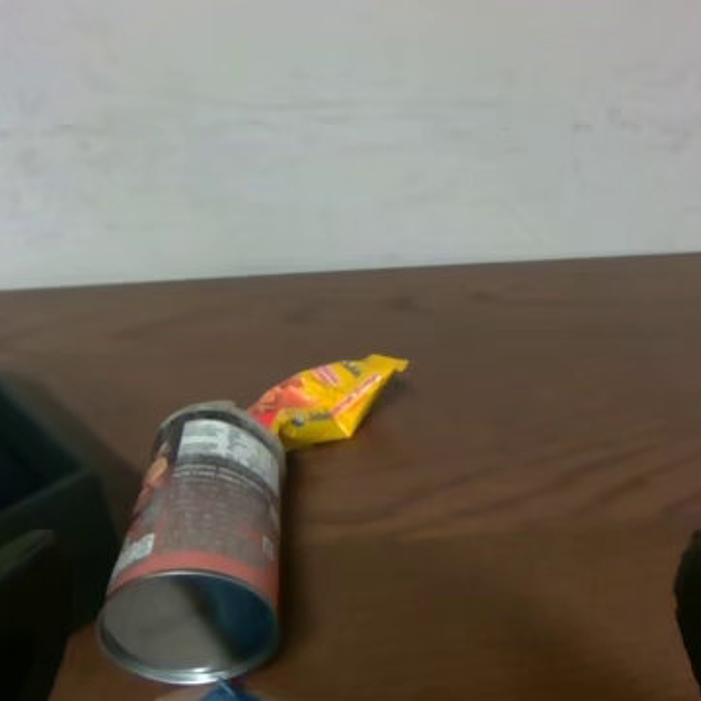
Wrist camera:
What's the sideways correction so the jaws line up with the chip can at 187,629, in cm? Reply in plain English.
The TCP must translate sideways to align with the chip can at 187,629, by 6.7 cm to the left.

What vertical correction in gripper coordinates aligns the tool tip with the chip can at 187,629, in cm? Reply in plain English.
The gripper's vertical error to the chip can at 187,629, expressed in its own frame, is 12.2 cm down.

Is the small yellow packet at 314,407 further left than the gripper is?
Yes

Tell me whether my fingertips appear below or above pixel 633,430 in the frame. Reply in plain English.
In the frame, the fingertips are below pixel 633,430.

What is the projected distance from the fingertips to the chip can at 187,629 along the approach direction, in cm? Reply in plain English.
To be level with the chip can at 187,629, the gripper must still advance 9.8 cm.

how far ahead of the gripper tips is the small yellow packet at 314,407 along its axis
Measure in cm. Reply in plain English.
The axial distance from the jaws to the small yellow packet at 314,407 is 25.5 cm.

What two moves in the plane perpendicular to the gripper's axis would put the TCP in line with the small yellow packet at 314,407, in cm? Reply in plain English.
Aligning the claw with the small yellow packet at 314,407 in the gripper's own frame takes 3.2 cm to the left and 11.7 cm down.

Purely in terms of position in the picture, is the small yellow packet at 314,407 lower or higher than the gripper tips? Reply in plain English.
The small yellow packet at 314,407 is higher in the picture.

